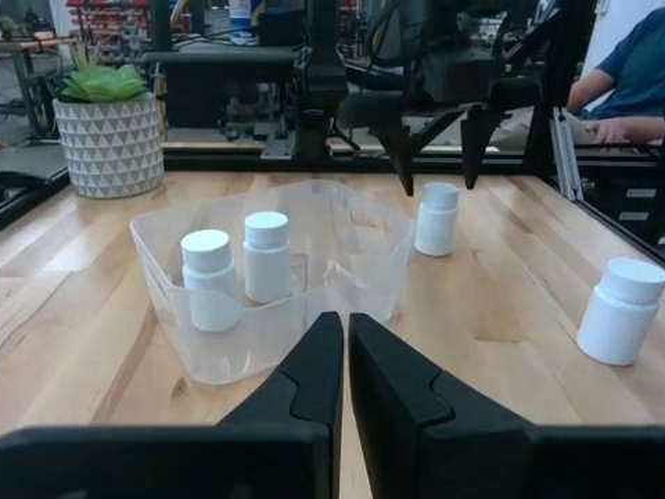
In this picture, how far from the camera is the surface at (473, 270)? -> 17.8 inches.
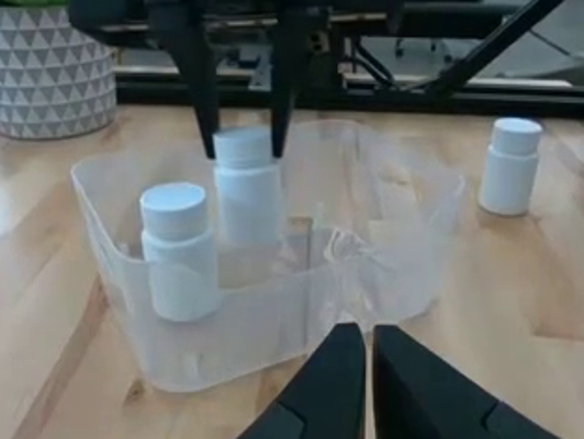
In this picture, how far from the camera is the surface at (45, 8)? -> 23.6 inches.
